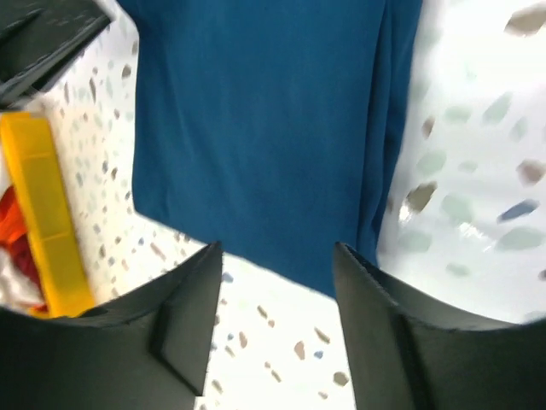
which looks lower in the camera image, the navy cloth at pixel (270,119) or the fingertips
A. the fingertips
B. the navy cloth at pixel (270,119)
A
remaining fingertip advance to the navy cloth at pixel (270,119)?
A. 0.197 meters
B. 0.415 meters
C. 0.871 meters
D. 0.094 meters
D
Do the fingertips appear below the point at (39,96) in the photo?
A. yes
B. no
A
